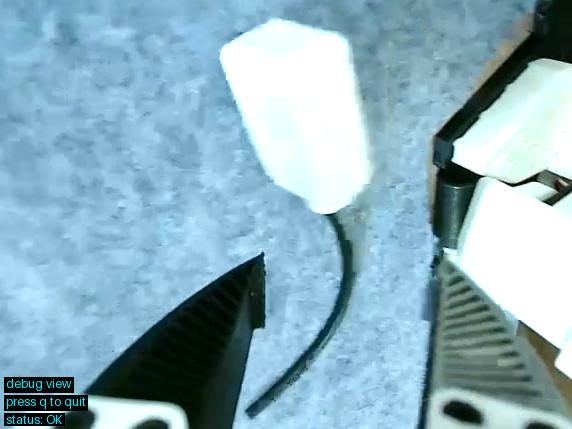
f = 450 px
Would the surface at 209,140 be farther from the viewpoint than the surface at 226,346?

Yep.

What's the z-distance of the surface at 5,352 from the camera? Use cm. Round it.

13

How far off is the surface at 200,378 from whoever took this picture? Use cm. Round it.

9

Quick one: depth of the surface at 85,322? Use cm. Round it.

14

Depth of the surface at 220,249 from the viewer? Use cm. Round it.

15

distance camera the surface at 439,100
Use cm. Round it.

17

